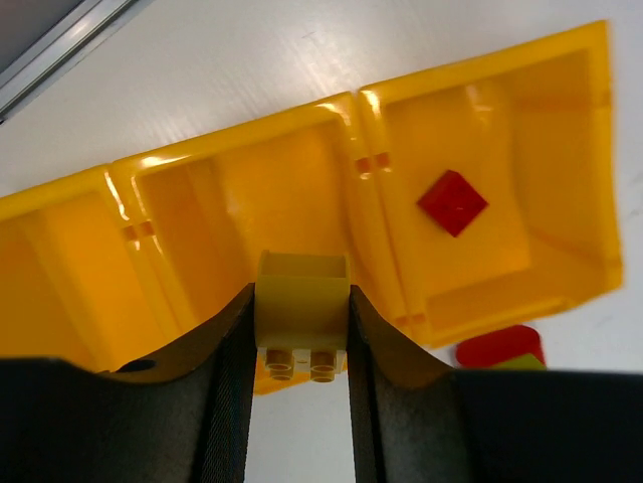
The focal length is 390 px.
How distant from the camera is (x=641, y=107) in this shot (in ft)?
0.863

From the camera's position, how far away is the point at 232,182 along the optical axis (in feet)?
0.860

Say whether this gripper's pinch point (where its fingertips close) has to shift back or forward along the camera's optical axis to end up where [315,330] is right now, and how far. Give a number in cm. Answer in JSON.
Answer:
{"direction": "back", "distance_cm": 2.0}

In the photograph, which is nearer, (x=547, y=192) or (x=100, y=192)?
(x=100, y=192)

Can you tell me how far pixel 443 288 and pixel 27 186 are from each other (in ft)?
0.980

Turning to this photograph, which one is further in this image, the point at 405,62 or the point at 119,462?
the point at 405,62

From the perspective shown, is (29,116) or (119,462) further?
(29,116)

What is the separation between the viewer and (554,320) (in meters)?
0.309

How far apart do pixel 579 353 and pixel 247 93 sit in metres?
0.327

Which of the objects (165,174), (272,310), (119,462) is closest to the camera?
(119,462)

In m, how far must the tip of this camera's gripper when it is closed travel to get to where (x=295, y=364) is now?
0.027

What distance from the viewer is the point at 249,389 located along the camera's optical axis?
0.118m

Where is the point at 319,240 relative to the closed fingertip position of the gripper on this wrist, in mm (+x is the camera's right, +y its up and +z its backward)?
(6, 20, -124)

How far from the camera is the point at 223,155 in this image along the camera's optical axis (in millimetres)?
257

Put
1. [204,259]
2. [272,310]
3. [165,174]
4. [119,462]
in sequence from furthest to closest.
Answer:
[204,259] > [165,174] > [272,310] > [119,462]

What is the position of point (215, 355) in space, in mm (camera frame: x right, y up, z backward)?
(-22, -23, -82)

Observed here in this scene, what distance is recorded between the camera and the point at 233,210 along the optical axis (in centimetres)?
26.7

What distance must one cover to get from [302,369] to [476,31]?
23.0 cm

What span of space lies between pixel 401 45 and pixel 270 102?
89 millimetres

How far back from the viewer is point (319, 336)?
0.424 ft

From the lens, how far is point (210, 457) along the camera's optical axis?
0.253 ft

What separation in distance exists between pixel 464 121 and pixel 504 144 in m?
0.033

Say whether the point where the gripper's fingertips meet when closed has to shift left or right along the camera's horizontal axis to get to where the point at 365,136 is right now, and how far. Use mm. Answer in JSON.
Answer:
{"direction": "right", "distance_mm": 27}

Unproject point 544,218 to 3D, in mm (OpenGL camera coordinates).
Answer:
(149, 17, -259)

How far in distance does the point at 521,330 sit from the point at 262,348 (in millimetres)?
232

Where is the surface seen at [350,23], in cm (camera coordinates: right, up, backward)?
(1.8, 13.5, -24.0)

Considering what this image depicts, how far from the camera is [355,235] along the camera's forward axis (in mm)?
258
